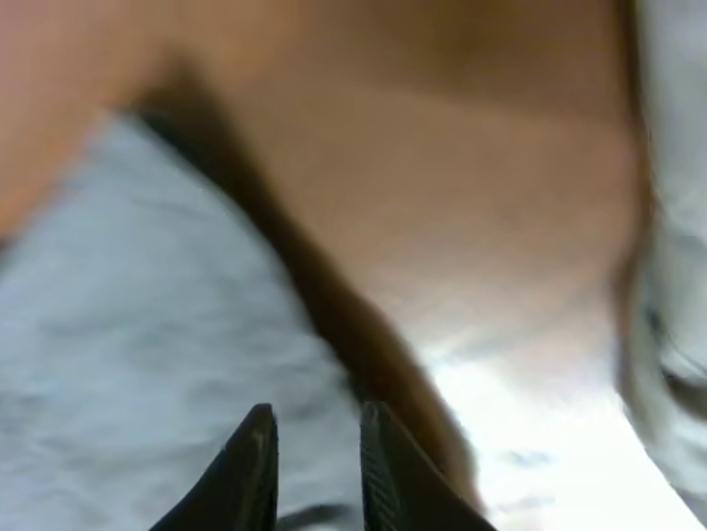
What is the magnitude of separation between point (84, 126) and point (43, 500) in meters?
0.270

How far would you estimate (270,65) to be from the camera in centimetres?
20.6

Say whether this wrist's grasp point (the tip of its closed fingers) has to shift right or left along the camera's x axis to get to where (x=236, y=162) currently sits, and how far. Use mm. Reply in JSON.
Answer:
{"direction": "left", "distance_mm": 48}

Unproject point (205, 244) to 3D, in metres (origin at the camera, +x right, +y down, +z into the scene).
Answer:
(-0.075, -0.011, 0.237)

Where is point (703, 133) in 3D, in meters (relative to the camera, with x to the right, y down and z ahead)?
(0.115, -0.044, 0.166)

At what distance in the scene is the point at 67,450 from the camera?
30.5 centimetres

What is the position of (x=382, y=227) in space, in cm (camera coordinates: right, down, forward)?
(1.2, -1.6, 20.7)

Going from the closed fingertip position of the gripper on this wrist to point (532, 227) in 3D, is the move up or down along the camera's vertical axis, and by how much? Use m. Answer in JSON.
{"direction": "up", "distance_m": 0.049}

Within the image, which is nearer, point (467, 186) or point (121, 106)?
point (467, 186)

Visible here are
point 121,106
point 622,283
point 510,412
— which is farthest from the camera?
point 121,106

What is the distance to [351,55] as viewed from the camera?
0.195 meters

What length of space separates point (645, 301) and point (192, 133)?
0.670 feet

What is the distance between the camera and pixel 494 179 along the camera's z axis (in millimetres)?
190

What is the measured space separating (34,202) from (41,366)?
10.8 cm

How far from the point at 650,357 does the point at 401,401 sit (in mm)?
99

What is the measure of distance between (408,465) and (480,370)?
14.8cm

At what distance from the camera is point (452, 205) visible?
19.7 centimetres

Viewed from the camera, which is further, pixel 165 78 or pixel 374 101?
pixel 165 78

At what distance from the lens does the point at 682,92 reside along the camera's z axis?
0.166m

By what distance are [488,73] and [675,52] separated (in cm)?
5.8

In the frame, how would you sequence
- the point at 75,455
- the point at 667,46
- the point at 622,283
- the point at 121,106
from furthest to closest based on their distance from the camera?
the point at 75,455 > the point at 121,106 > the point at 622,283 > the point at 667,46

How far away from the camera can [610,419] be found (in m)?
0.196

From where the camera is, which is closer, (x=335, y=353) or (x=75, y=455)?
(x=335, y=353)

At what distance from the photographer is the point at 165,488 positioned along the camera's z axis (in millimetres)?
283

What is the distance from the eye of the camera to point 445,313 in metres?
0.207

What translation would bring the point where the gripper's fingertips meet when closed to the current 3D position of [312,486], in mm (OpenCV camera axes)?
(-13, 80, 153)

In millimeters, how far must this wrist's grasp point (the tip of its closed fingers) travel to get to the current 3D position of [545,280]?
131
